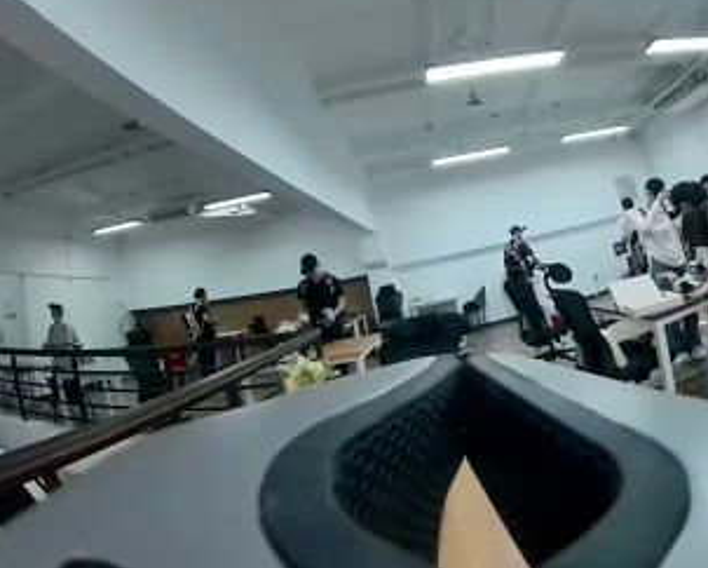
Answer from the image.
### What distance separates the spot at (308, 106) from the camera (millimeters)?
Approximately 3353 mm.

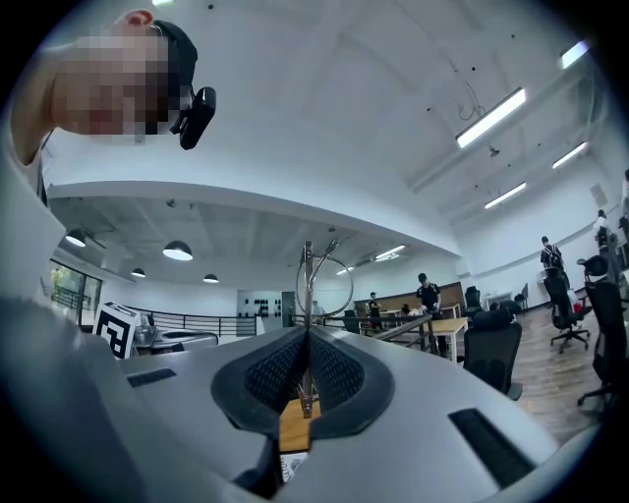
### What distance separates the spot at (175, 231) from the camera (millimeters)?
Approximately 3551 mm.

